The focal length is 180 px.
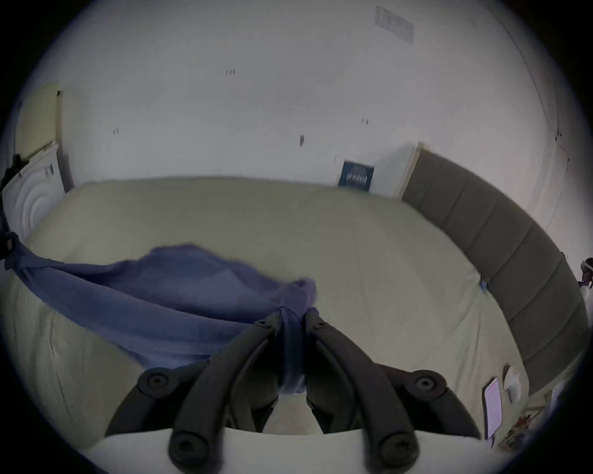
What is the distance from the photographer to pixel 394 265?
37.5 cm

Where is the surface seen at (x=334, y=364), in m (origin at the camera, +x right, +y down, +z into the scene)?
(0.015, 0.051, 0.058)

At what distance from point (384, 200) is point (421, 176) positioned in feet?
0.77

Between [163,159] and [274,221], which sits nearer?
[274,221]

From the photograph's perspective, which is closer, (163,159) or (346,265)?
(346,265)

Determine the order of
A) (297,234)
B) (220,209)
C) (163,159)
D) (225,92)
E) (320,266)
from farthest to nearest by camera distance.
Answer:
(163,159) → (225,92) → (220,209) → (297,234) → (320,266)

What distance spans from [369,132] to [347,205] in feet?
1.35

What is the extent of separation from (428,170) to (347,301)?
74.7 centimetres

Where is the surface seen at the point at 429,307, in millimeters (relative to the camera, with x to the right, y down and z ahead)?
(281, 147, 282)

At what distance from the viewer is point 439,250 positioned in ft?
1.45

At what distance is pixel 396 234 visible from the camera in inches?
19.37

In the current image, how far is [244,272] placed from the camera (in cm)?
27.0

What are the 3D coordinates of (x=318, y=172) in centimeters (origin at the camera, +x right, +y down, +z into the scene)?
(10.2, -30.5, 78.3)

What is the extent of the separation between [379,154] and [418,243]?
51.7 cm

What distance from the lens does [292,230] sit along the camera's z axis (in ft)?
1.40

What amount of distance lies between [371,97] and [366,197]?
46.9 centimetres

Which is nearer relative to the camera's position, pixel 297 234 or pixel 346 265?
pixel 346 265

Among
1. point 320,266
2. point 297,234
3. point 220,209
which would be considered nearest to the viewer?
point 320,266

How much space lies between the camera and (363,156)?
0.75 m

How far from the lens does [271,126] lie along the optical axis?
2.063ft

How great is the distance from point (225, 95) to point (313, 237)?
662 mm

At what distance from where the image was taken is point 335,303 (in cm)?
28.0

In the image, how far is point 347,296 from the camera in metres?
0.29
